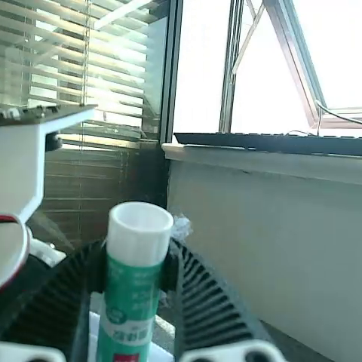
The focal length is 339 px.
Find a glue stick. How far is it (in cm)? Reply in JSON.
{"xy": [130, 301], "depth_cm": 11.2}
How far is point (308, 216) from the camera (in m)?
0.478
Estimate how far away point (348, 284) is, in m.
0.433
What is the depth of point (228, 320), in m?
0.086
